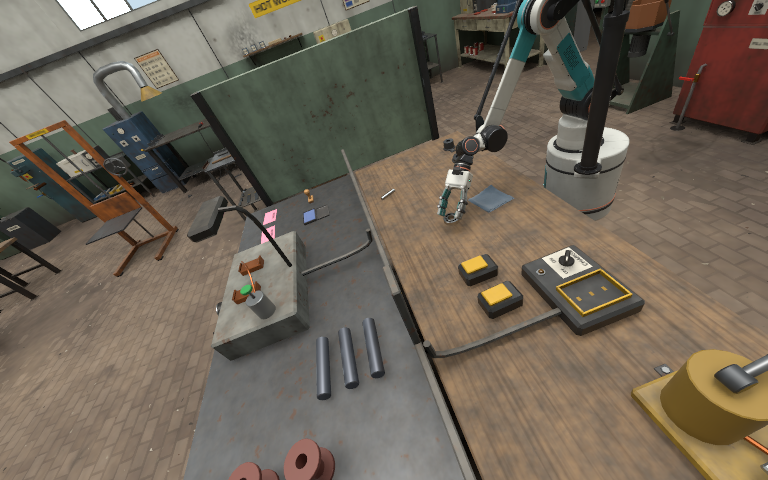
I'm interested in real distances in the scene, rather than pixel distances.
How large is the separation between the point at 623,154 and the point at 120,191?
7.261 m

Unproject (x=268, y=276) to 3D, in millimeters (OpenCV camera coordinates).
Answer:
(-442, 140, 1094)

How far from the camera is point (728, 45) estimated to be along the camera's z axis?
2095 millimetres

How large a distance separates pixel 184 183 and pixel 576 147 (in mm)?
6392

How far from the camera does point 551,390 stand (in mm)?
661

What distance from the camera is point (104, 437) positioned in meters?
1.942

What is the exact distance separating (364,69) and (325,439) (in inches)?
64.96

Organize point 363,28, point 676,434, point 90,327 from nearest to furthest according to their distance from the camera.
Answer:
point 676,434 < point 363,28 < point 90,327

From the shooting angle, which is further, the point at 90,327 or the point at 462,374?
the point at 90,327

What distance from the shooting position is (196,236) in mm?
832

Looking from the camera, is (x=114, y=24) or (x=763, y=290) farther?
(x=114, y=24)

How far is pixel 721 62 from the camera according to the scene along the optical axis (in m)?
2.166

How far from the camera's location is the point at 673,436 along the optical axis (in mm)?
534

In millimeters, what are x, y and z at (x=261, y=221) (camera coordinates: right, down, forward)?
(-716, -108, 1669)

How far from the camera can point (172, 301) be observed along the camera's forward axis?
112.53 inches

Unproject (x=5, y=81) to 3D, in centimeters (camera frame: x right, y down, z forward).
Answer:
(-603.9, -252.9, 455.7)

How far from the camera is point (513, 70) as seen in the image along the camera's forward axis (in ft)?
3.237

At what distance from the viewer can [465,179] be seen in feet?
3.450

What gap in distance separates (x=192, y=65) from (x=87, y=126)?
2.231m

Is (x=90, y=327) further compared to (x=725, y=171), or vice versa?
(x=90, y=327)

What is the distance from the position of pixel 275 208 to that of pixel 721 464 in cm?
185.2

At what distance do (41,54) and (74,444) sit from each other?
5.955 meters

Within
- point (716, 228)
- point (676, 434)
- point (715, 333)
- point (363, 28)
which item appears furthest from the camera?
point (716, 228)
